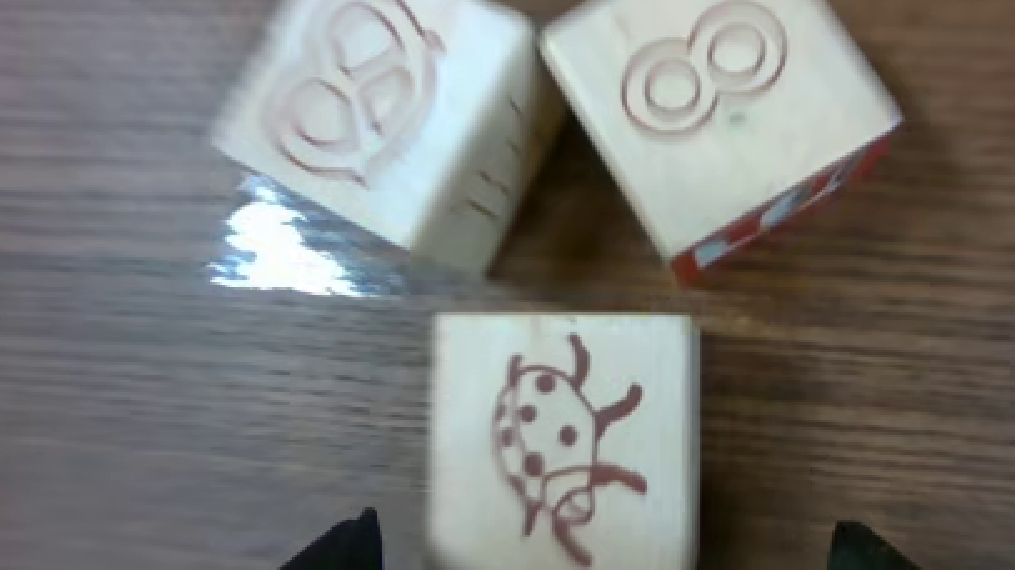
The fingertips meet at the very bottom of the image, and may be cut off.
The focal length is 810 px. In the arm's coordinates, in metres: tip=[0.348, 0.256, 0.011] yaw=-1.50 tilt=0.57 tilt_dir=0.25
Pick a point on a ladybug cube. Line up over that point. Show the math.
Ladybug cube: pixel (563, 516)
Where the gripper would land: (600, 561)
Gap right in the image ≈ -0.002 m
Gap up in the image ≈ 0.007 m
Image right, in the arm's axes = (cos(yaw), sin(yaw)) = (cos(-1.50), sin(-1.50)) = (0.071, -0.997)
Image up, in the arm's axes = (-sin(yaw), cos(yaw)) = (0.997, 0.071)
Move = gap right × image right + gap up × image up = -0.002 × (0.071, -0.997) + 0.007 × (0.997, 0.071) = (0.007, 0.002) m
Goal = tip + move = (0.348, 0.256) + (0.007, 0.002) = (0.355, 0.258) m
Length of the move = √(0.007² + 0.002²) = 0.007 m
Lined up before moving (within 0.02 m)? 0.007 < 0.02, so yes
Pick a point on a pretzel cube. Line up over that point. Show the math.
Pretzel cube: pixel (396, 106)
Where the gripper would land: (600, 561)
Gap right in the image ≈ -0.022 m
Gap up in the image ≈ 0.053 m
Image right, in the arm's axes = (cos(yaw), sin(yaw)) = (cos(-1.50), sin(-1.50)) = (0.071, -0.997)
Image up, in the arm's axes = (-sin(yaw), cos(yaw)) = (0.997, 0.071)
Move = gap right × image right + gap up × image up = -0.022 × (0.071, -0.997) + 0.053 × (0.997, 0.071) = (0.051, 0.026) m
Goal = tip + move = (0.348, 0.256) + (0.051, 0.026) = (0.399, 0.282) m
Length of the move = √(0.051² + 0.026²) = 0.057 m
Lined up before moving (within 0.02 m)? 0.057 ≥ 0.02, so no
